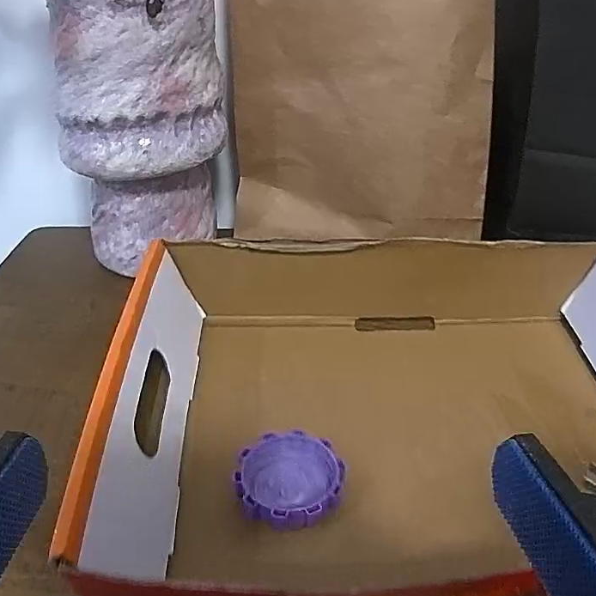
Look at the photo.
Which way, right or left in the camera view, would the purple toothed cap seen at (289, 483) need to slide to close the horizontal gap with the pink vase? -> left
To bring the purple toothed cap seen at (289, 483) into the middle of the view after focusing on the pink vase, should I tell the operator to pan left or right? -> right
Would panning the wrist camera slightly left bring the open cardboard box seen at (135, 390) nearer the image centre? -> yes
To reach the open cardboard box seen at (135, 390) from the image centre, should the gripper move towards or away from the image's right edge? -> away from
